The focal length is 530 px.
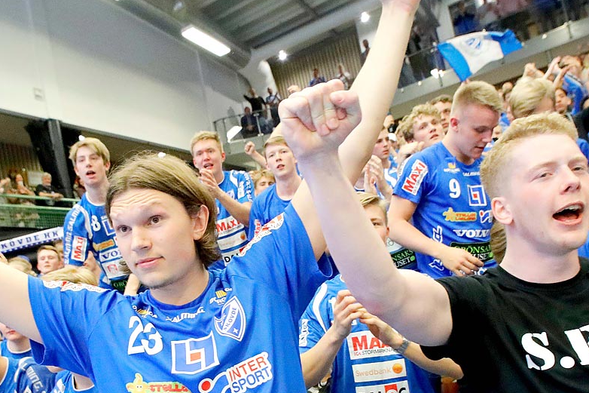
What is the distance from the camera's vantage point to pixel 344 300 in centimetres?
162

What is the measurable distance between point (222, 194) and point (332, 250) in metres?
3.42

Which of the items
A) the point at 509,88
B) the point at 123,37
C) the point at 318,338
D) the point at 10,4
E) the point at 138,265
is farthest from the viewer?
the point at 123,37

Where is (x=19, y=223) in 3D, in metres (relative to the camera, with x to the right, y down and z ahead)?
(-5.68, 0.62, 10.61)

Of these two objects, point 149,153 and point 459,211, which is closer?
point 149,153

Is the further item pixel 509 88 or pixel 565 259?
pixel 509 88

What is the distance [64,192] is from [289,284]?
491 inches

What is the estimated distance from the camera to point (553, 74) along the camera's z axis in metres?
6.13

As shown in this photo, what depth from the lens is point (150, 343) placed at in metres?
1.29

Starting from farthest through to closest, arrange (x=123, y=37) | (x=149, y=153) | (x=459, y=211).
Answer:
(x=123, y=37), (x=459, y=211), (x=149, y=153)

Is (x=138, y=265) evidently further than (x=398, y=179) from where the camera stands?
No

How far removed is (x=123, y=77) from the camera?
16.2 m

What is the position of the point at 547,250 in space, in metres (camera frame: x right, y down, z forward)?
(0.63, 0.15, 1.35)

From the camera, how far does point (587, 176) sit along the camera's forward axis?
4.61 feet

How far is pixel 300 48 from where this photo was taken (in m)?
20.7

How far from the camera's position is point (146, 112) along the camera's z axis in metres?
17.0

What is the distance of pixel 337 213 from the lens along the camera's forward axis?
1.08 m

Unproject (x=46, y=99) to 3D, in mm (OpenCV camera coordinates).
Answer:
(-6273, -2280, 13569)

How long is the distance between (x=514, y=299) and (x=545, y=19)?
1579 centimetres

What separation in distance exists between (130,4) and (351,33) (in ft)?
25.0

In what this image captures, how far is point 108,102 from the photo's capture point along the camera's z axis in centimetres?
1545

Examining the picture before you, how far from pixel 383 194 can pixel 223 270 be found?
3.20 metres

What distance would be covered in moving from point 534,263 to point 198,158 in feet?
11.8
